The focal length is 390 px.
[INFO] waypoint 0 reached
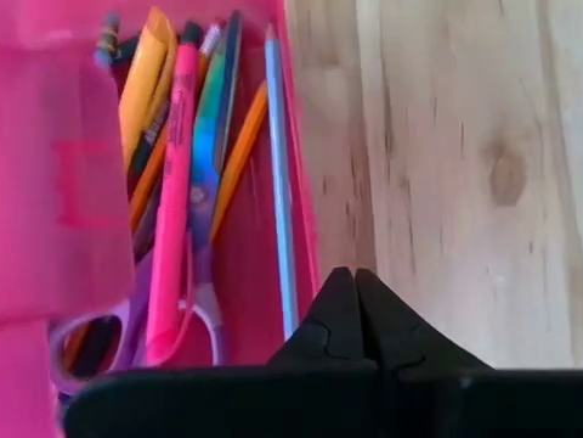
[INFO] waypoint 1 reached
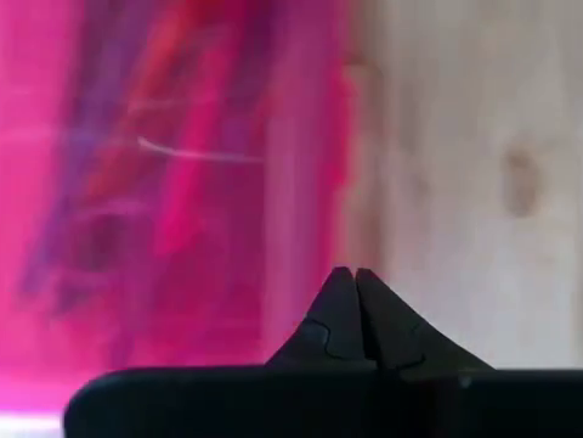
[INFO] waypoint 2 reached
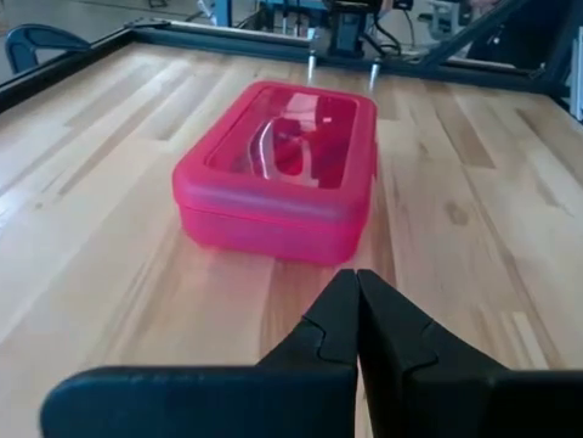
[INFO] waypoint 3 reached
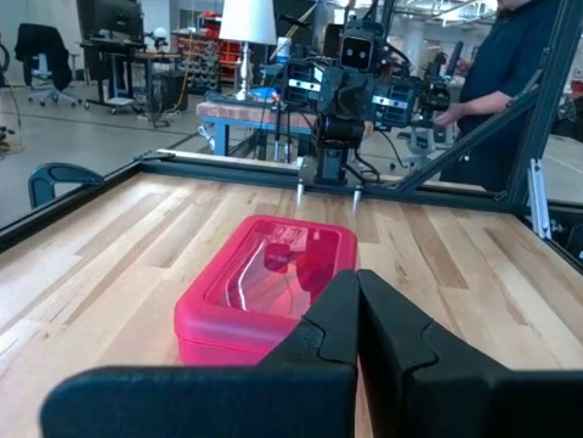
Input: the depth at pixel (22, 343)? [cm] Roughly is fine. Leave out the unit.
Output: 34
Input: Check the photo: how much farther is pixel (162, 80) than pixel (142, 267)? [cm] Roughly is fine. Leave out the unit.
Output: 421
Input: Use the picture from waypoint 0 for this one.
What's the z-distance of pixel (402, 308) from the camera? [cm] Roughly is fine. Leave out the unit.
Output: 8
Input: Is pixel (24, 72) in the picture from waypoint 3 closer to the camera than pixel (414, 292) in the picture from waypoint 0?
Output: nope
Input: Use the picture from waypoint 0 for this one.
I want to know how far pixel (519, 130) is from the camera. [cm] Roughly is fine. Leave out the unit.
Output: 19
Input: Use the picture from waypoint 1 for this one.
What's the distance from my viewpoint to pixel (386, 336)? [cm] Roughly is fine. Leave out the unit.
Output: 7
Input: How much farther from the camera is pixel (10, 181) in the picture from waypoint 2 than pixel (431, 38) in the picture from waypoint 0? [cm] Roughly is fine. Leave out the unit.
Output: 16
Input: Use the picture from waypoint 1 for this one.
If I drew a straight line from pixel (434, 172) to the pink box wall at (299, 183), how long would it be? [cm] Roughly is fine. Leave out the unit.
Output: 7
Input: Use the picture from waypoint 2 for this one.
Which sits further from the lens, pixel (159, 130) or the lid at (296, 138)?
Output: pixel (159, 130)
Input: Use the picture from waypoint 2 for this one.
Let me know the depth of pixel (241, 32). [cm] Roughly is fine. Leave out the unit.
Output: 75
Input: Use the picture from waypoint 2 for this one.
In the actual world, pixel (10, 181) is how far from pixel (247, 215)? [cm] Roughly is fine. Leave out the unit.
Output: 23
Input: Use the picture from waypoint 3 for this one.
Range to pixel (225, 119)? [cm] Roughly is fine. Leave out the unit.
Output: 181
